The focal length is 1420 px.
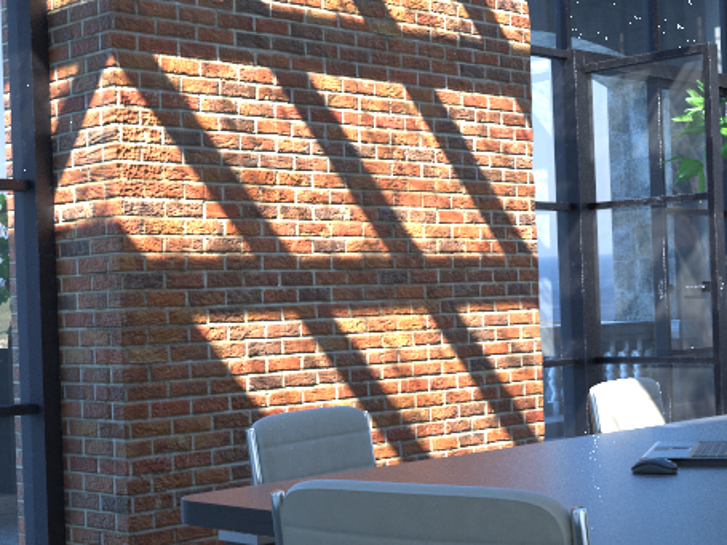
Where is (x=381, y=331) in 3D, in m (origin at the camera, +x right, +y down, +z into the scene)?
(0.07, 0.25, 5.92)

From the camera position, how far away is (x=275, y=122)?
18.2ft

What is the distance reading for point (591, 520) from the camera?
2477mm

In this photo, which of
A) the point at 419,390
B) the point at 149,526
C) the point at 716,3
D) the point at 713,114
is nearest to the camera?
the point at 149,526

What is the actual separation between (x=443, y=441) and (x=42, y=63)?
2359 mm

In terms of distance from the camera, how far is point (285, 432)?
3.65 m

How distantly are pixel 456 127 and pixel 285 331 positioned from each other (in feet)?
4.54

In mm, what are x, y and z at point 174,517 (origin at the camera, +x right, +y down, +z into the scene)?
(-685, 888, 5101)

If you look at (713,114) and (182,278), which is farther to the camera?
(713,114)

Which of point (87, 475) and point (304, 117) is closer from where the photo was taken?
point (87, 475)

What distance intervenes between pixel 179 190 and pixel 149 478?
1.05 meters

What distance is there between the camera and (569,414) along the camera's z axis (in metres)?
7.65

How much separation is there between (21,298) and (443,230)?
1.93 m

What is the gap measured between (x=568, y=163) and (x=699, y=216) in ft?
2.60

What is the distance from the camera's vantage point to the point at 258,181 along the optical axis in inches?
215

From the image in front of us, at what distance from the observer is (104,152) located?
5.03m

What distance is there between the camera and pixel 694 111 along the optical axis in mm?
7315

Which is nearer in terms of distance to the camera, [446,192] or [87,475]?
[87,475]

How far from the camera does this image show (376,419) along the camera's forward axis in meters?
5.88

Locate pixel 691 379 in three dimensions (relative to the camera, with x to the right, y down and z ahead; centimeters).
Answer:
(168, 55, 733)

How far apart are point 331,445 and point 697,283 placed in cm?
394

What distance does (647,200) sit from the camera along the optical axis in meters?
7.48

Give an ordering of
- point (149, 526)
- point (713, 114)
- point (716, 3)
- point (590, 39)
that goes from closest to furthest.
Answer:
point (149, 526) < point (713, 114) < point (590, 39) < point (716, 3)
